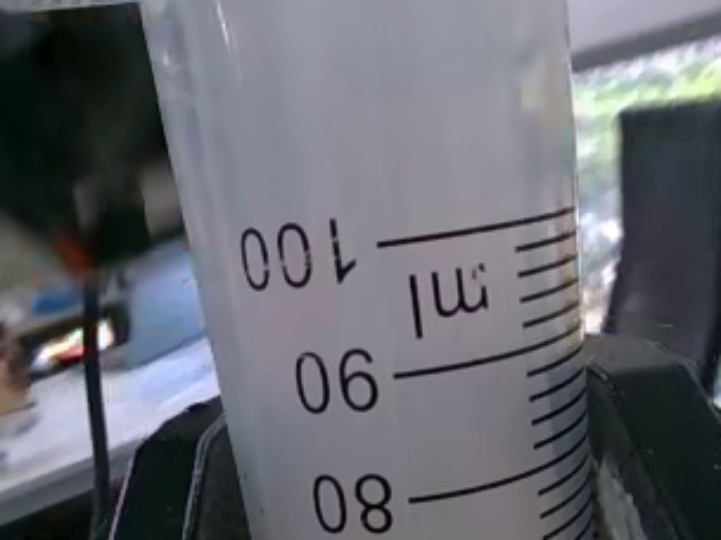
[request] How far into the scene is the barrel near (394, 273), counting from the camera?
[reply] I'd say 2.7 inches.
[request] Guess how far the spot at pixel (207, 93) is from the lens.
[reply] I'd estimate 2.9 inches.
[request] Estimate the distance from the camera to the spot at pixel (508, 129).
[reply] Around 2.8 inches.
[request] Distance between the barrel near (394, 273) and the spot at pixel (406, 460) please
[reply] Roughly 0.6 inches in a straight line.
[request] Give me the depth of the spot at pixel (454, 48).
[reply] Looks like 2.8 inches.
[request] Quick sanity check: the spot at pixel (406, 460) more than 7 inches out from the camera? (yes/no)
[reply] No.
